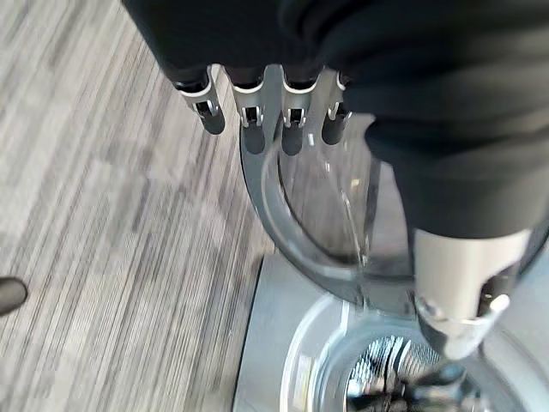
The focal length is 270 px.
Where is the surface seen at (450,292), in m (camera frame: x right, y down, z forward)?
(0.049, 0.021, 0.078)

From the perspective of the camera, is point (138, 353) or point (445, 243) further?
point (138, 353)

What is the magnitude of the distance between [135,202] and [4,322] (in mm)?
321

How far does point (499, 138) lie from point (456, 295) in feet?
0.154

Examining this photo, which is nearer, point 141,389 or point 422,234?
point 422,234

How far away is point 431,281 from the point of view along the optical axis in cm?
8.1

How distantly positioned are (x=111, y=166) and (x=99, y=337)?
378 mm

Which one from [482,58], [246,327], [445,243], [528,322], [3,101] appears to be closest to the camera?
[482,58]

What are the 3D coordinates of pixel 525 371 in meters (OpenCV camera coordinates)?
(0.281, 0.173, 0.305)

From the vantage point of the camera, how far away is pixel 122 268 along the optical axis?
0.606 m

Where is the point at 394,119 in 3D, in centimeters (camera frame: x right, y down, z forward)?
(2.6, -2.3, 6.1)

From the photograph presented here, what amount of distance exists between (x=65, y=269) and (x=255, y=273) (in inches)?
17.68

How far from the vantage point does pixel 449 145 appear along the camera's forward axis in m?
0.054

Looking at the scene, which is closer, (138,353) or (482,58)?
(482,58)

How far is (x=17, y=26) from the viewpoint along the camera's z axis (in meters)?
0.534

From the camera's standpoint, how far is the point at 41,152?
1.803 feet

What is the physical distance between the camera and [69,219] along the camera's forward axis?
22.10 inches

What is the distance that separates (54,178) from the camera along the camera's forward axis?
55.7 centimetres

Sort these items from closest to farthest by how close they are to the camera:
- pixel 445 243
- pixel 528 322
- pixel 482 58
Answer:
pixel 482 58
pixel 445 243
pixel 528 322

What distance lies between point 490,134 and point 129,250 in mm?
690

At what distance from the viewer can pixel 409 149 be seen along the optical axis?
60 mm

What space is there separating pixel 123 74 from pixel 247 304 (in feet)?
2.209

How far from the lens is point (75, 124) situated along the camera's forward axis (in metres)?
0.585
